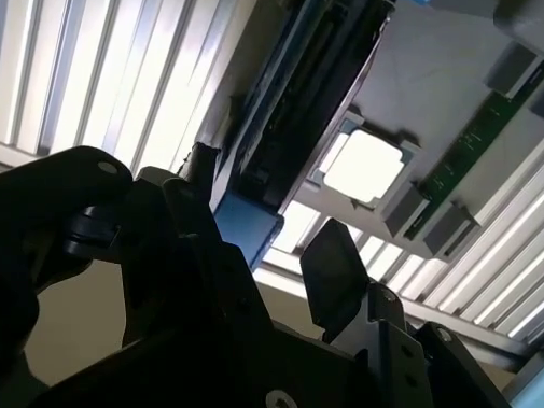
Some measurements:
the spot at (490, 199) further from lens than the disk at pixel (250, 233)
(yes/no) yes
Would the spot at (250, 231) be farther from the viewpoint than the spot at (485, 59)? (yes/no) no
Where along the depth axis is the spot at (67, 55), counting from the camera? 25.6 centimeters
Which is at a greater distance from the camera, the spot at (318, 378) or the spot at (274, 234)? the spot at (274, 234)
